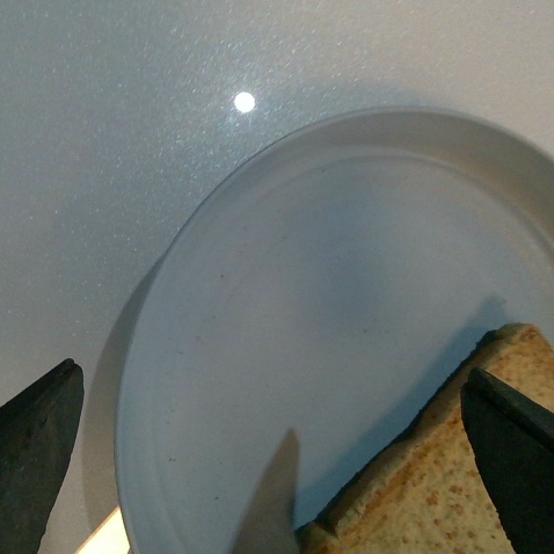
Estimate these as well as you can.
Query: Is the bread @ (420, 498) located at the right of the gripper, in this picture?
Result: Yep.
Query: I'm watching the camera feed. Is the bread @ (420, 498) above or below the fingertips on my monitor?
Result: Below.
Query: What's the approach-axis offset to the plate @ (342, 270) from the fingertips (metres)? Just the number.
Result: 0.068
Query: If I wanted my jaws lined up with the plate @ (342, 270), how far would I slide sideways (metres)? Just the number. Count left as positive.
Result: -0.032
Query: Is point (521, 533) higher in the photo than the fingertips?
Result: Nope.
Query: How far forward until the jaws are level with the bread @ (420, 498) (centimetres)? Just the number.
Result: 1.3
